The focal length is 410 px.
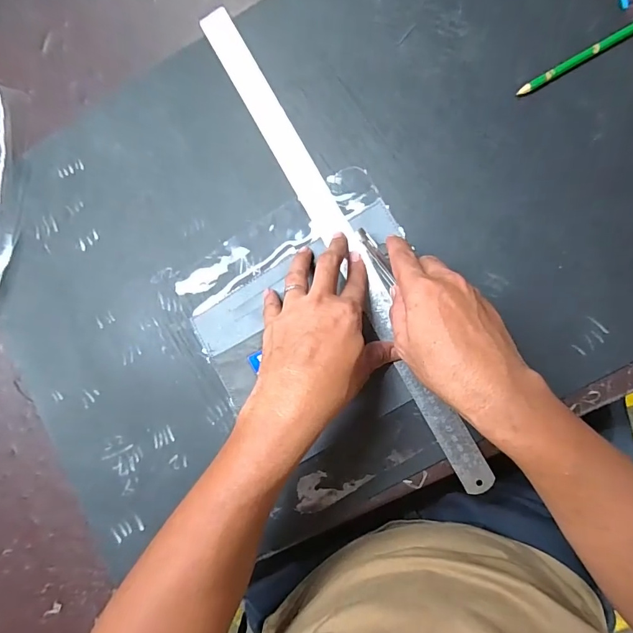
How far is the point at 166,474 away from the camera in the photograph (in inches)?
16.41

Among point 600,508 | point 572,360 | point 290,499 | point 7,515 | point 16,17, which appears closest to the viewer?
point 600,508

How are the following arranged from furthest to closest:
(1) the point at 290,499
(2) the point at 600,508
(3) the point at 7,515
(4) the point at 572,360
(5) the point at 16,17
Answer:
(5) the point at 16,17, (3) the point at 7,515, (1) the point at 290,499, (4) the point at 572,360, (2) the point at 600,508

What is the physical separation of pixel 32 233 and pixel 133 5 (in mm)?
259

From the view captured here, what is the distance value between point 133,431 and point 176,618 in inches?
8.07

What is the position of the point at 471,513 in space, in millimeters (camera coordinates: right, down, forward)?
(164, 208, 405)

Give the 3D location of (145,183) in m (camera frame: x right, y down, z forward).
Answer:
(-0.166, -0.130, 0.452)

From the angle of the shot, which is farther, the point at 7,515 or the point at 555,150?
the point at 7,515

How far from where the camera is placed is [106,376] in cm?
44.5

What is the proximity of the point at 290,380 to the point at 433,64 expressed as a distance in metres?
0.324

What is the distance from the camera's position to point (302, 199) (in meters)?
0.414

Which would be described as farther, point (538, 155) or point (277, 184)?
point (277, 184)

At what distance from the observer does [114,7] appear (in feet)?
1.603

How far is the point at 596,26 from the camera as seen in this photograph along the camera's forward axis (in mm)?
371

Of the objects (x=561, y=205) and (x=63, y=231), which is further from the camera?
(x=63, y=231)

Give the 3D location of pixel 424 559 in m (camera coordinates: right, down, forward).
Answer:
(0.087, 0.195, 0.307)

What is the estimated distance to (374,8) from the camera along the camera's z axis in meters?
0.422

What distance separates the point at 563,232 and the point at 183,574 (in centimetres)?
39.8

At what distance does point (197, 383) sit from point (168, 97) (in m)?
0.294

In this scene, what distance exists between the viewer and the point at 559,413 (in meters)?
0.257

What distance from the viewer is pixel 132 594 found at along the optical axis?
0.911 ft

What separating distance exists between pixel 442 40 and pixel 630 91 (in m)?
0.176

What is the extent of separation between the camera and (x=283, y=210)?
0.419 meters
